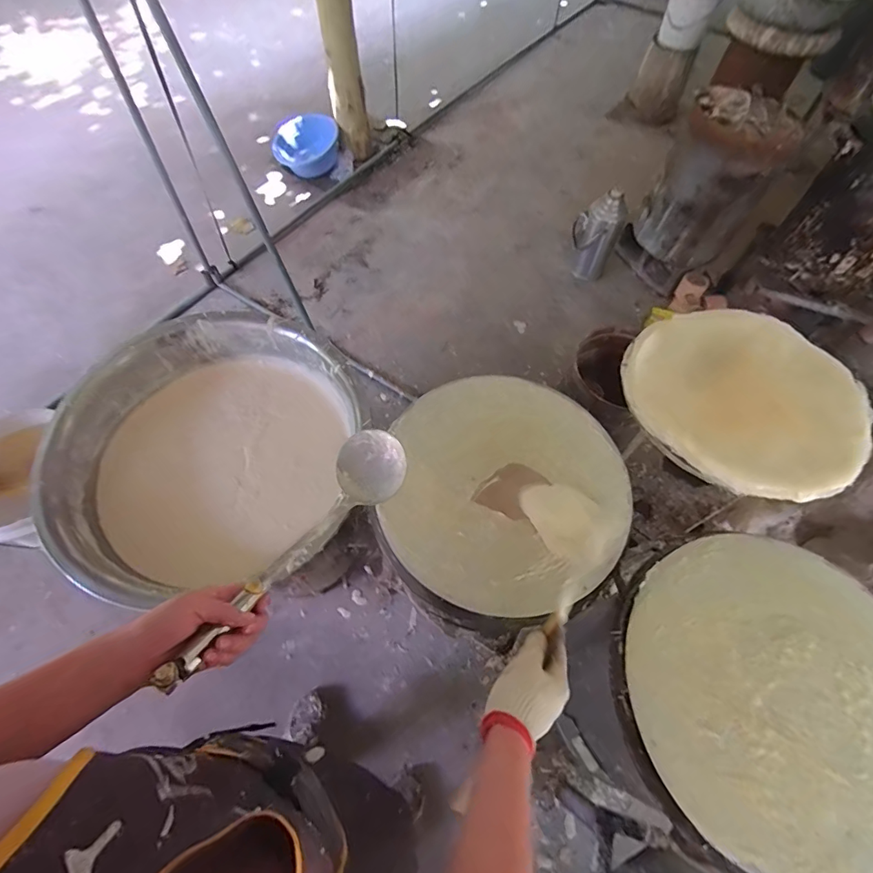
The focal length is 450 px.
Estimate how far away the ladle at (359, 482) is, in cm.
49.1
